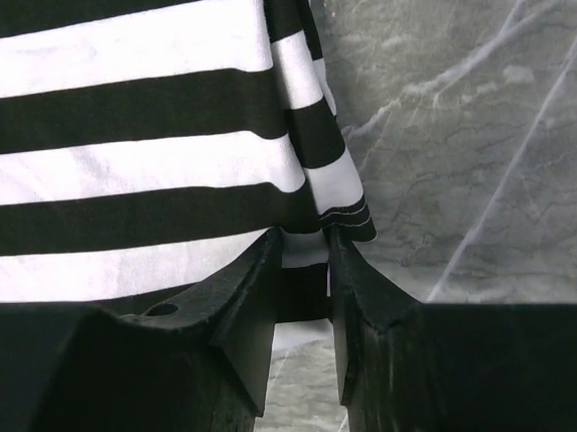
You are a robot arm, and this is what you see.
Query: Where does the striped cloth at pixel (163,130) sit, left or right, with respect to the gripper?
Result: Hmm, left.
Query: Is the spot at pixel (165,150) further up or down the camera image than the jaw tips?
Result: The spot at pixel (165,150) is further up in the camera image.
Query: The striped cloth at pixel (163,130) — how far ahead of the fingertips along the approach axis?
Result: Approximately 17 mm.
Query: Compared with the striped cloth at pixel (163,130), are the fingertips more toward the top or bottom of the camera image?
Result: The fingertips are nearer the bottom of the camera image than the striped cloth at pixel (163,130).
